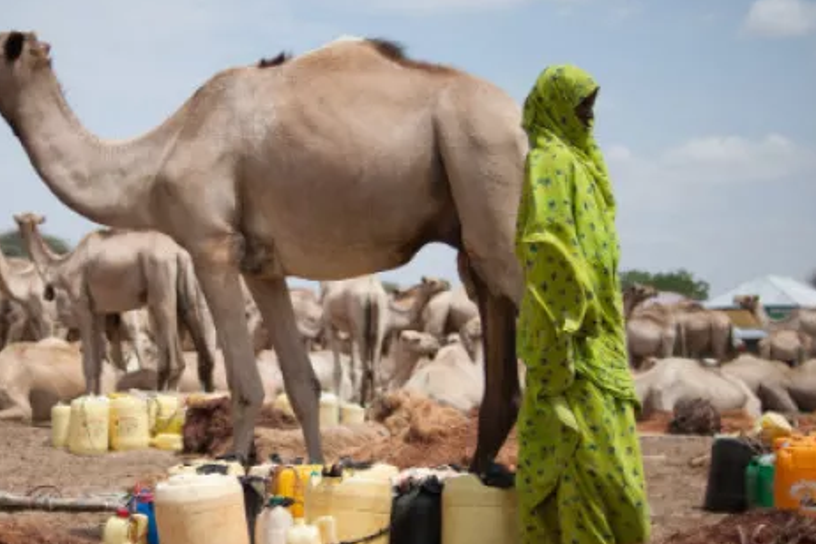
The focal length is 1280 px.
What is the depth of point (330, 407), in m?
13.547
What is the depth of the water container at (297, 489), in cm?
678.5
